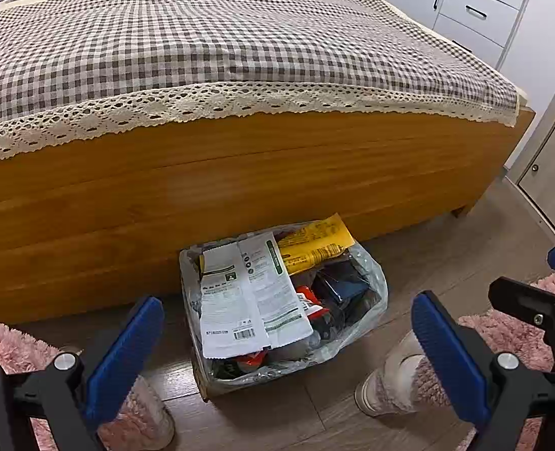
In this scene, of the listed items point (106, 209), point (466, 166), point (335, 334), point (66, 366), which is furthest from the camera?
point (466, 166)

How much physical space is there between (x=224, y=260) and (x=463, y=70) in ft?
1.752

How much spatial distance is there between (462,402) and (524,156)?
141.2 centimetres

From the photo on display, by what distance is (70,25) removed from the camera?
27.9cm

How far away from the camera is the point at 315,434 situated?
451mm

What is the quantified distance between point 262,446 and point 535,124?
1421mm

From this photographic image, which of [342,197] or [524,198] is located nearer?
[342,197]

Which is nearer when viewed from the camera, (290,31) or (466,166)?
(290,31)

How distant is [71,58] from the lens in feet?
0.707

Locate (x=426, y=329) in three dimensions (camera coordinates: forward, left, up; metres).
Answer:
(0.096, -0.052, -0.037)

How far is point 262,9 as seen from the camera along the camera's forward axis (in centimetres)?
46.8

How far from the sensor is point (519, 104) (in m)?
0.571

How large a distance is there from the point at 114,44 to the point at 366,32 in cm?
46.3

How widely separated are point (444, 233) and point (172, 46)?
0.860m

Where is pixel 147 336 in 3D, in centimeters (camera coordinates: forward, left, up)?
(9.7, 4.5, -3.9)

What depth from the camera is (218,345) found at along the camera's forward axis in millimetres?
335

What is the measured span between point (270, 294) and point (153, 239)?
169 millimetres

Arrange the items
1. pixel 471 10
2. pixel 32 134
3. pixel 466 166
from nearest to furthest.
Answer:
pixel 32 134 → pixel 466 166 → pixel 471 10

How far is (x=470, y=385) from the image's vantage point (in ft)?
0.206

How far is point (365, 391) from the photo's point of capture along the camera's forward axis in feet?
1.576

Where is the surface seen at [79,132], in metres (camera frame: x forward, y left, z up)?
(0.235, 0.184, 0.083)

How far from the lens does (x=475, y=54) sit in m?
1.058

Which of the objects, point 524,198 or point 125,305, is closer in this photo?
point 125,305
